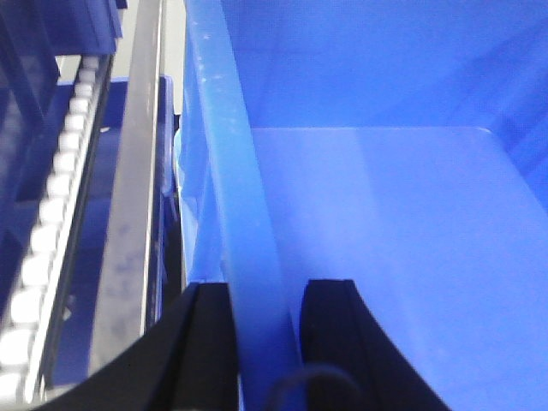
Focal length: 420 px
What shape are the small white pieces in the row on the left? Round
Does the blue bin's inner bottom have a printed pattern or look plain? The inner bottom of the blue bin looks plain.
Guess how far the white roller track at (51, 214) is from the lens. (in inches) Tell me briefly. 17.0 inches from the camera.
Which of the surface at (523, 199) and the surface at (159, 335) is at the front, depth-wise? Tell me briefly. I'd say the surface at (159, 335).
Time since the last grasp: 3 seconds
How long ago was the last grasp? The last grasp was 3 seconds ago.
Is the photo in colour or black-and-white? Colour
